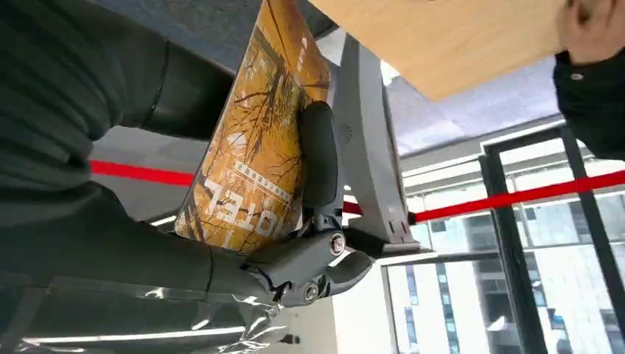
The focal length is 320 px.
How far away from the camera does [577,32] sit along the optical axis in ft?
1.34

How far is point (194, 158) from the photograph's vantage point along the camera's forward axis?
9.930ft

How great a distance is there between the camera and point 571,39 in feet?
1.40

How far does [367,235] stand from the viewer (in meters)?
1.21

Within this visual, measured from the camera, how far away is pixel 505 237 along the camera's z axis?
2999 millimetres

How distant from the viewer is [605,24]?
38.8 cm
